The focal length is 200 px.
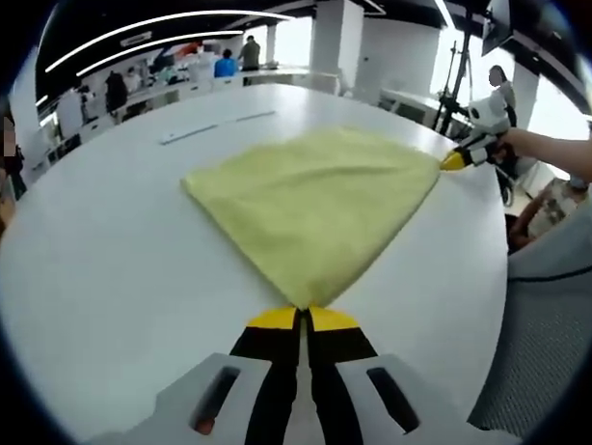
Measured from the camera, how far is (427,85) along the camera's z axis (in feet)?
9.542

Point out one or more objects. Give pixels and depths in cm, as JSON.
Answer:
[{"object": "yellow cloth", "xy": [316, 201], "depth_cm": 19.8}, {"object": "dark tripod stand", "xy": [448, 104], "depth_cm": 59.9}]

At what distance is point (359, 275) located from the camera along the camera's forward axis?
147 millimetres

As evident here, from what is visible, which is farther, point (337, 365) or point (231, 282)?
point (231, 282)

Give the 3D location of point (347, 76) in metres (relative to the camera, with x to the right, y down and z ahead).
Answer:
(1.084, -3.112, 3.468)

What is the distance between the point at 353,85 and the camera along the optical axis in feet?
11.884

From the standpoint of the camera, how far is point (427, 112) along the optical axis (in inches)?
59.07

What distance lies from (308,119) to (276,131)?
125mm

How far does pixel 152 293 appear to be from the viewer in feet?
0.403

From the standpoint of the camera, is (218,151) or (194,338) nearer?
(194,338)

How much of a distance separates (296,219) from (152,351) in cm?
15.8

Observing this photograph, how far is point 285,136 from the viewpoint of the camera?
0.342 metres

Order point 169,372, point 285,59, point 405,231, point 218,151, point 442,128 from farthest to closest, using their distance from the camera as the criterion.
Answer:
point 285,59 → point 442,128 → point 218,151 → point 405,231 → point 169,372

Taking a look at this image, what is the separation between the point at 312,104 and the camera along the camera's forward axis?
22.71 inches

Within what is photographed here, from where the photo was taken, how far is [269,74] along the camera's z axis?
7.429 ft

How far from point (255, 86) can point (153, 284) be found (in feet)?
3.634

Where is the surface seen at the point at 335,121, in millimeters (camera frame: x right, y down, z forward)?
(92, -242, 442)

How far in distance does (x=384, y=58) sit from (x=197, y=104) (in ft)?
15.889
